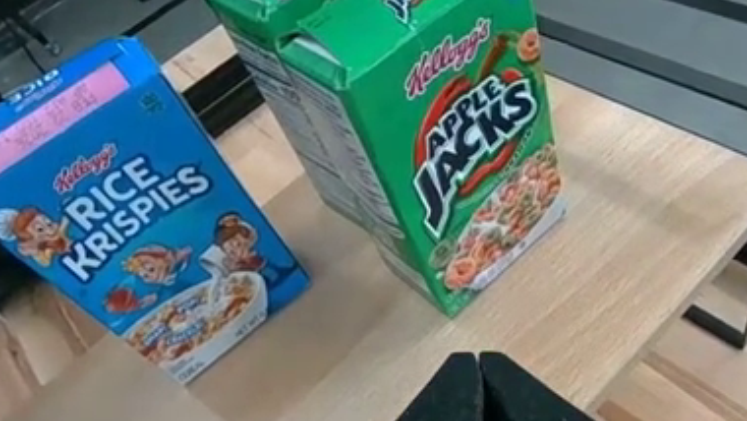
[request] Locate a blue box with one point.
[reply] (136, 237)
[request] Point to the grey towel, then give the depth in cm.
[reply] The camera can't see the grey towel from here.
